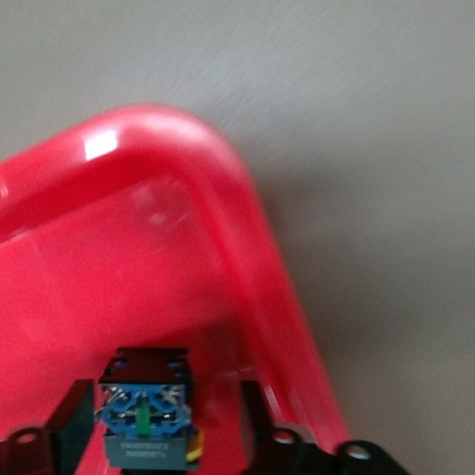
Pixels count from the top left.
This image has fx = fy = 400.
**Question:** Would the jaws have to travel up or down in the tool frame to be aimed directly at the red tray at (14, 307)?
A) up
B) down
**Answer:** A)

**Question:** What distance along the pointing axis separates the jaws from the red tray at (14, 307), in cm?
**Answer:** 1.5cm

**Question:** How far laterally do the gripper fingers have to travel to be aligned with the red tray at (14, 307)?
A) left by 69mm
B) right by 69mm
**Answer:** A)

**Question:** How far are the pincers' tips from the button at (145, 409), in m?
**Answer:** 0.018m

